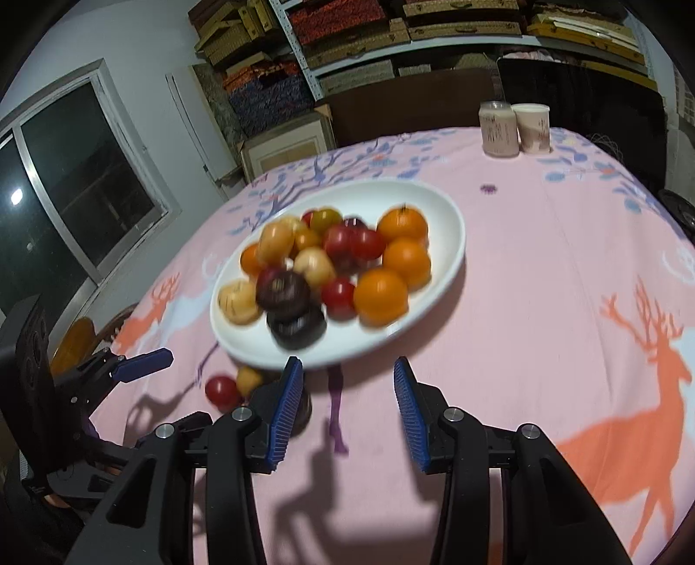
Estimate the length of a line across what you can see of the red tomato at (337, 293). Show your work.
True span: about 3.2 cm
Edges: (337, 277), (338, 320)
Apparent span = sqrt((338 - 337)^2 + (320 - 277)^2) = 43 px
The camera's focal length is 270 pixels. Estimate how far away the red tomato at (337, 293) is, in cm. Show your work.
Depth = focal length * true span / apparent span = 270 * 3.2 / 43 = 20.1 cm
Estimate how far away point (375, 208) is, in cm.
30.6
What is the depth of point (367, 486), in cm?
12.4
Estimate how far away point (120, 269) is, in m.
0.94
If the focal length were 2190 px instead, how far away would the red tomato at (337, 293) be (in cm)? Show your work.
Depth = focal length * true span / apparent span = 2190 * 3.2 / 43 = 163.0 cm
